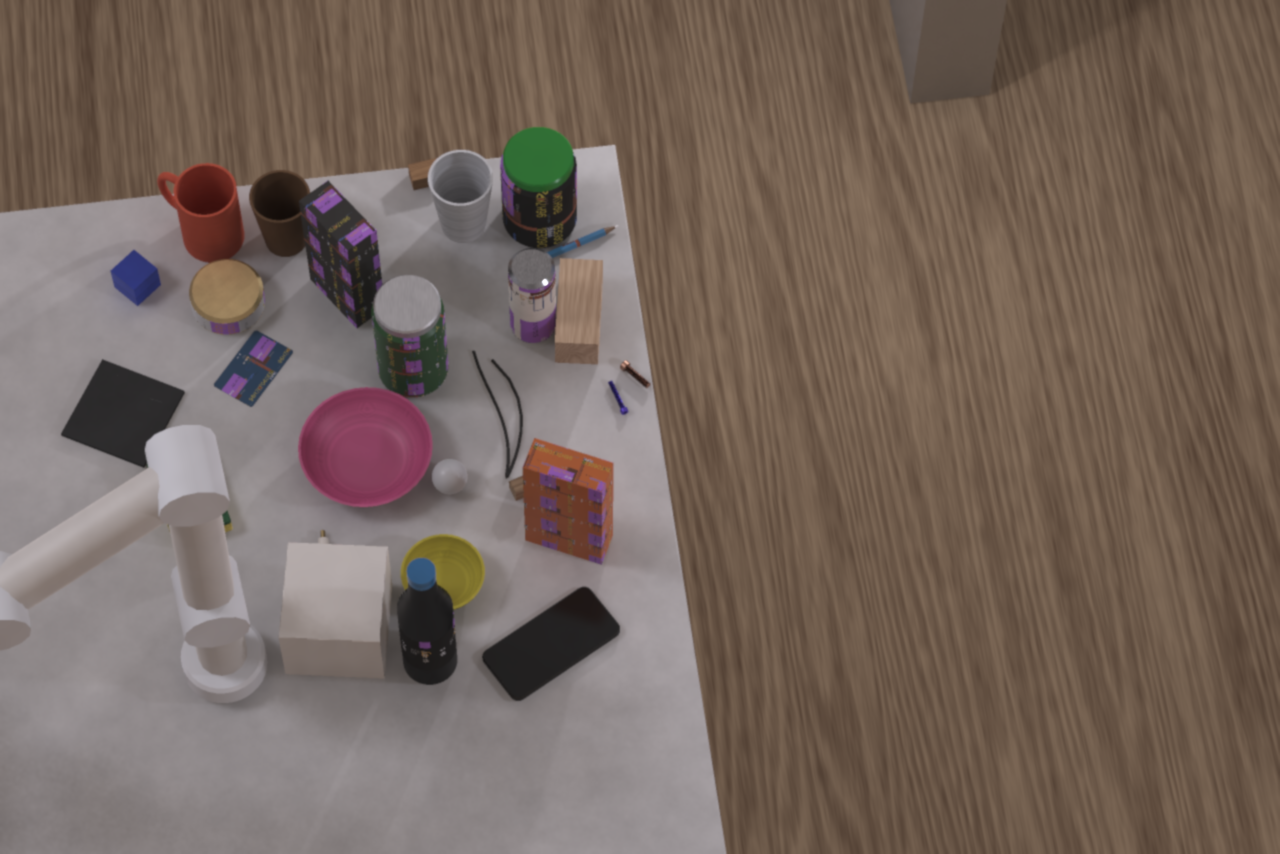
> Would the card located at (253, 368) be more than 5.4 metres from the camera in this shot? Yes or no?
no
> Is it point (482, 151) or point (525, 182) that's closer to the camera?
point (525, 182)
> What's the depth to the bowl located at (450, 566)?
3.91 metres
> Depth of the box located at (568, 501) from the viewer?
3.80 metres
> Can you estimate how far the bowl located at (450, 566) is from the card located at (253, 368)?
0.34 metres
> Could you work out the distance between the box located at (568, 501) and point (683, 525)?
1.19 metres
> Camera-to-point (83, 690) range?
3.84 metres
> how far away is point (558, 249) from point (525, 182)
0.14 metres
